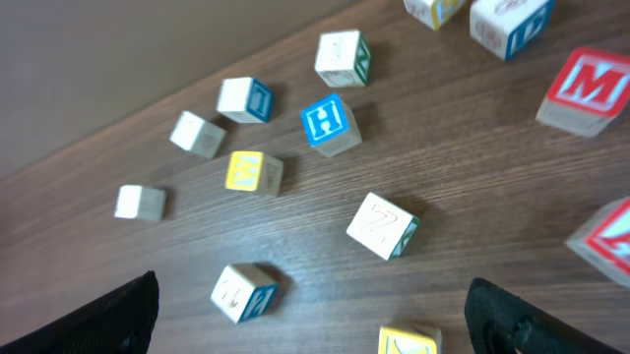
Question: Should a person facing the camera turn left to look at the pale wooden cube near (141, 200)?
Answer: No.

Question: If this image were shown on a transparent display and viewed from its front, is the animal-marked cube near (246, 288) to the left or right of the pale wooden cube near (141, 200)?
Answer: Right.

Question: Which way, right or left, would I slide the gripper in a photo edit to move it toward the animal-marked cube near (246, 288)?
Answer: Left.

